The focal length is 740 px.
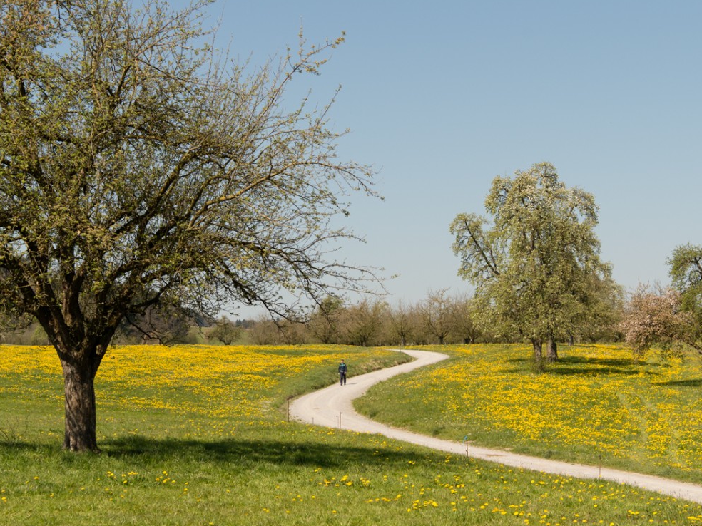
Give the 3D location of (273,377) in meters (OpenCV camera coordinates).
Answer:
(-6.94, 10.27, 66.53)

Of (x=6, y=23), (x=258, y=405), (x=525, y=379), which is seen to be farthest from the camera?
(x=525, y=379)

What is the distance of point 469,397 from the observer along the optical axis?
48274mm

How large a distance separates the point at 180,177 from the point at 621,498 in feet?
47.8

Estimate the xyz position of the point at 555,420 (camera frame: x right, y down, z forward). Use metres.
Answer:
(11.12, 8.55, 40.41)

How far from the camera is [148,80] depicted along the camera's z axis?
19980 mm

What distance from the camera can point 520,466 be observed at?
2736 centimetres

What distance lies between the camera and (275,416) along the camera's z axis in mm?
42584

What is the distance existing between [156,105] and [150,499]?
34.5 ft

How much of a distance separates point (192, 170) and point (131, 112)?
2245 mm

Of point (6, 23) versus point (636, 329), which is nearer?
point (6, 23)

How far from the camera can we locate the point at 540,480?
21850 mm

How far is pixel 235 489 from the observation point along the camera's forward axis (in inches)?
708

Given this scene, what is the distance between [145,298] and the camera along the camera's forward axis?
21.4m

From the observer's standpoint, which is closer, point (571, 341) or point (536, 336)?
point (536, 336)

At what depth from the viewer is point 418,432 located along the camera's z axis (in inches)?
1531

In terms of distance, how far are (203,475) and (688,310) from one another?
44.0 m

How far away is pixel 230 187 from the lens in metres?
20.5

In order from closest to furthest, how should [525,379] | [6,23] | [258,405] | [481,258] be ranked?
[6,23]
[258,405]
[525,379]
[481,258]

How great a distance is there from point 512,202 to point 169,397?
3404cm

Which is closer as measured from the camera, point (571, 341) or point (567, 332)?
point (567, 332)

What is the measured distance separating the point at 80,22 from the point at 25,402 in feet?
95.9

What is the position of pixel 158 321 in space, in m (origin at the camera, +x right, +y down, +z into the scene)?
(-6.34, 1.94, 24.46)
